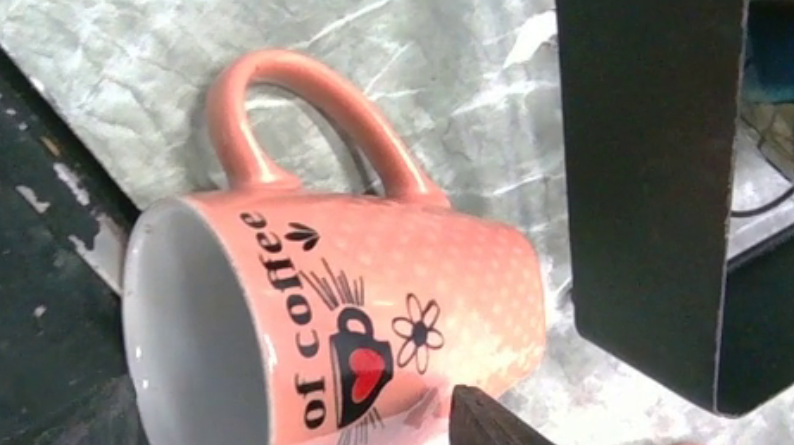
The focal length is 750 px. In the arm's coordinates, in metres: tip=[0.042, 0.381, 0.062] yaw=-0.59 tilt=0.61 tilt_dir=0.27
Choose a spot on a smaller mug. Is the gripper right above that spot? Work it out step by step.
Smaller mug: pixel (321, 304)
Where the gripper would land: (288, 399)
Error right in the picture ≈ 0.003 m
Error up in the picture ≈ 0.024 m
Picture right, in the arm's axes = (cos(yaw), sin(yaw)) = (cos(-0.59), sin(-0.59)) = (0.831, -0.556)
Picture up, in the arm's axes = (-sin(yaw), cos(yaw)) = (0.556, 0.831)
Move = error right × picture right + error up × picture up = 0.003 × (0.831, -0.556) + 0.024 × (0.556, 0.831) = (0.016, 0.018) m
Target = tip + move = (0.042, 0.381) + (0.016, 0.018) = (0.058, 0.399) m
Distance to move = √(0.016² + 0.018²) = 0.024 m
Lined up (within 0.02 m)? 0.024 ≥ 0.02, so no
